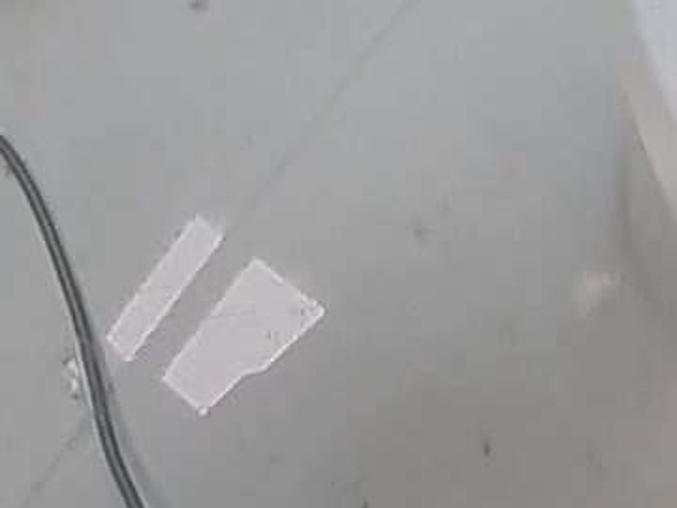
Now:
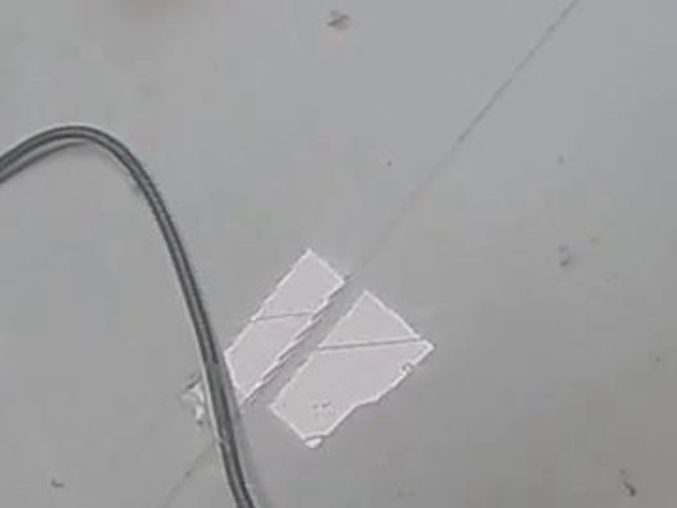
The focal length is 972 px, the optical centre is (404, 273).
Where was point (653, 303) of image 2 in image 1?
[502, 270]
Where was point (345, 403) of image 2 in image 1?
[234, 370]
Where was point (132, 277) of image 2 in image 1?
[5, 258]
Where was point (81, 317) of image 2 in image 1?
out of view
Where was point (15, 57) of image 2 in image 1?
out of view
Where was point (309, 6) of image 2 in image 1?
out of view
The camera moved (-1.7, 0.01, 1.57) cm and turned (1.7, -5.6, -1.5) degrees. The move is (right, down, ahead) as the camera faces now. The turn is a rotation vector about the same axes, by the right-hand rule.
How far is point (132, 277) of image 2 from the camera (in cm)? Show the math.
Same point in image 1: (5, 258)
Lens distortion: too large to triangulate
Depth ≈ 38.8 cm
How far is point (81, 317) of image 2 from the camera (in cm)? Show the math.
Same point in image 1: out of view, so can't triangulate
Depth ≈ 39.0 cm
